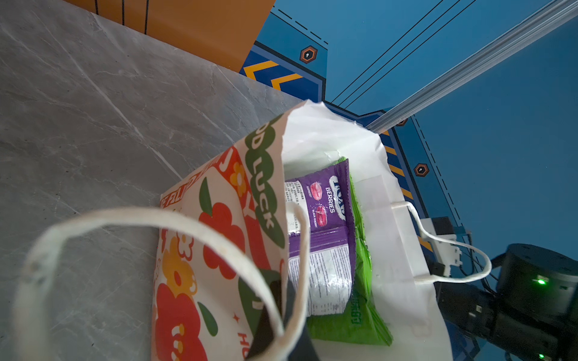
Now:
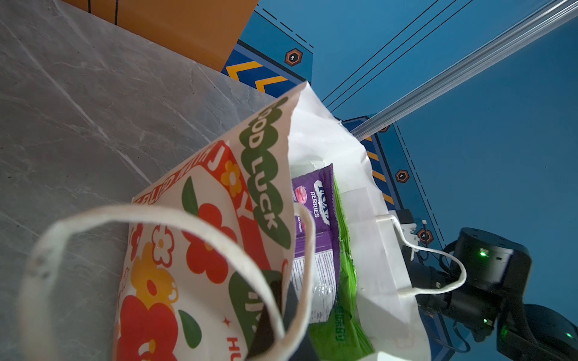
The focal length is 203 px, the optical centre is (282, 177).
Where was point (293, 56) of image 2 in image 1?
[308, 53]
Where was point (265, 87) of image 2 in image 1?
[281, 85]
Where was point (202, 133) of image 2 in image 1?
[223, 131]
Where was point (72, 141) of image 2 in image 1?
[114, 140]
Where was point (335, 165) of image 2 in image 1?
[350, 158]
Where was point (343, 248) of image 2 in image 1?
[357, 235]
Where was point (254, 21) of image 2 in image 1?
[270, 22]
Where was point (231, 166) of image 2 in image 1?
moved
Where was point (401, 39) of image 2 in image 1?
[418, 29]
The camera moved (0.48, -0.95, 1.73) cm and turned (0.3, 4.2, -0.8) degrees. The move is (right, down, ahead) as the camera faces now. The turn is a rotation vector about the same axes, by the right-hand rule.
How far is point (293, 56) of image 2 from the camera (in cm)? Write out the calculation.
In image 1: (308, 53)
Lens distortion: small, but non-square pixels can throw off triangulation
Depth ~ 50.0 cm
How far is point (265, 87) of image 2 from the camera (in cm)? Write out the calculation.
In image 1: (281, 85)
Lens distortion: small, but non-square pixels can throw off triangulation
Depth ~ 57.1 cm
